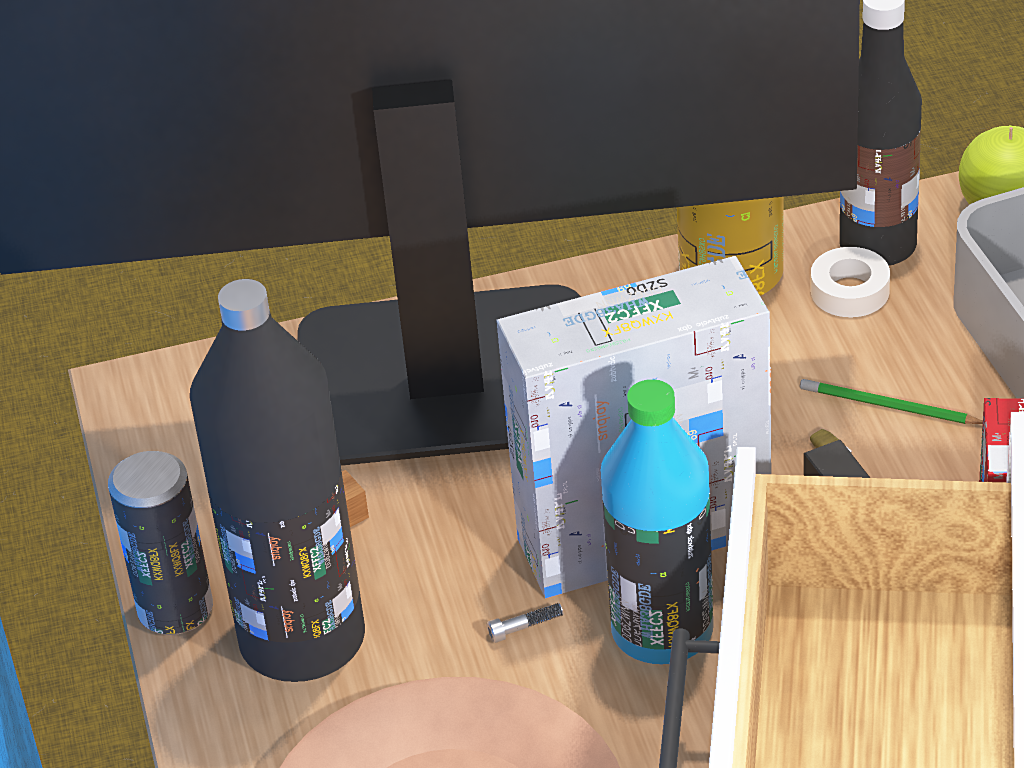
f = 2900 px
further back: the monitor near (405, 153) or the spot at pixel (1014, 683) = The monitor near (405, 153)
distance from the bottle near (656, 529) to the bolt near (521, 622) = 0.16 m
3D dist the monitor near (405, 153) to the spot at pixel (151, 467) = 0.28 m
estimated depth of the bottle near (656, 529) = 1.87 m
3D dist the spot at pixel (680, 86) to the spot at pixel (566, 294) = 0.27 m
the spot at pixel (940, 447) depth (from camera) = 2.09 m
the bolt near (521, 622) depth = 1.98 m
